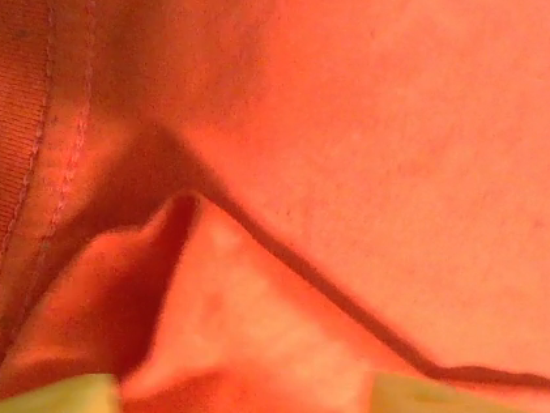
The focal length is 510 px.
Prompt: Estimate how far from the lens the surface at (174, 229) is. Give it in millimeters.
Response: 129mm or so.

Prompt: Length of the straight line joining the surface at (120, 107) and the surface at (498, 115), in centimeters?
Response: My estimate is 15.7cm.

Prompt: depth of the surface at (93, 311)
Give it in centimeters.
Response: Its depth is about 11.9cm.

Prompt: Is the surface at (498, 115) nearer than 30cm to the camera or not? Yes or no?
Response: yes

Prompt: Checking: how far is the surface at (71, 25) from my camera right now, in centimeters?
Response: I'd estimate 10.8cm.

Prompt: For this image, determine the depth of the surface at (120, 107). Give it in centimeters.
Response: 11.9cm, roughly.

